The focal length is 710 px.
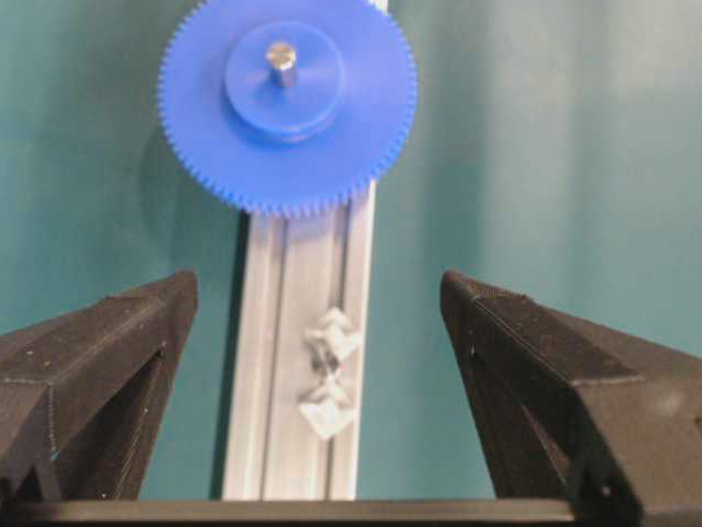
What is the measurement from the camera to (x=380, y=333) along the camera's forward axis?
1.160 ft

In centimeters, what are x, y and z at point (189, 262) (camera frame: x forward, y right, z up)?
(36.2, -8.3, 0.1)

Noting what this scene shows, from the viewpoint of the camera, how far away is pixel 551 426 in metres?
0.100

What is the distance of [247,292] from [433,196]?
109 millimetres

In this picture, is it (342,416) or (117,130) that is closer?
(342,416)

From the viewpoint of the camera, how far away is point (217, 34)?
1.071 ft

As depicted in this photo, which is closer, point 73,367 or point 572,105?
point 73,367

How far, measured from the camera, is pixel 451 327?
156 millimetres

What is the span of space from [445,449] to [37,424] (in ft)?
0.890

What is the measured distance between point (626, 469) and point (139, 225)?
318 mm

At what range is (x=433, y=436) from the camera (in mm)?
343

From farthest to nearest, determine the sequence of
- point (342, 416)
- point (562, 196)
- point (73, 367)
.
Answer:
point (562, 196) > point (342, 416) > point (73, 367)

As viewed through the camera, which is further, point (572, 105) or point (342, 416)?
point (572, 105)

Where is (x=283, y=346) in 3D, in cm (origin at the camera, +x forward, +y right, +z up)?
(32.9, -3.2, -3.9)

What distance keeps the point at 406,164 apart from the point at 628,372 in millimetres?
284

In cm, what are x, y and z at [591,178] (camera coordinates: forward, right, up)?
(37.0, 12.6, 4.5)

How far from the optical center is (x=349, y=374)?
12.83 inches

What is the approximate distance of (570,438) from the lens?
93 millimetres

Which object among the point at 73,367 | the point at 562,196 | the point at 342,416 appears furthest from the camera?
the point at 562,196

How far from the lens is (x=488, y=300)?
0.135 m

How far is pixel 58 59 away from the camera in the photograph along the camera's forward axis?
1.275ft

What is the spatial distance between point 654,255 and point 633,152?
0.057m
